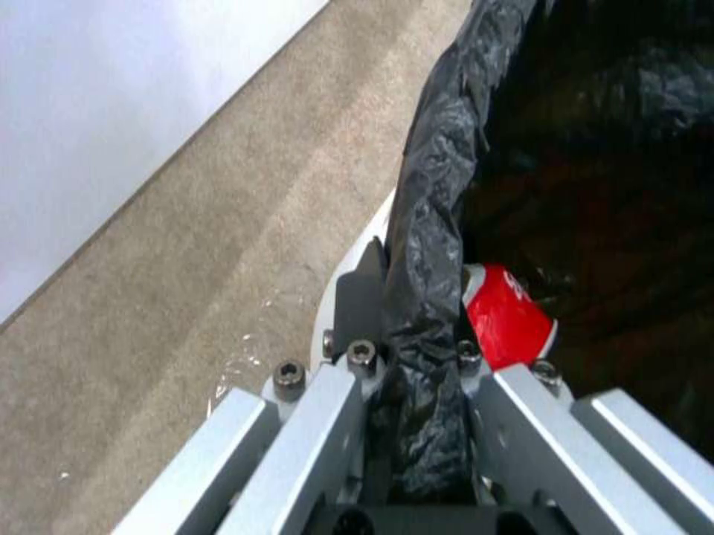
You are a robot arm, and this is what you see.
Seen from the camera, which is farther off, pixel 190,147 or pixel 116,319?
pixel 190,147
Work out which of pixel 640,305 and pixel 34,158 is closer to the camera.
pixel 640,305
How long would a straight line from pixel 640,305 to pixel 190,147 be (centimeters)? Leave out the unit.
51.5
For this image, is pixel 57,198 less than 20 cm away from the camera? Return a boolean.
False
Straight-line distance, pixel 116,319 to pixel 57,198 (centimeters)? Leave out the unit.
11.0
distance from pixel 34,158 to pixel 212,271 (centimeters)? Leave out the unit.
19.1
Give the depth of pixel 212,271 relative to the camera. [centimeters] Leave out the unit.
45.2
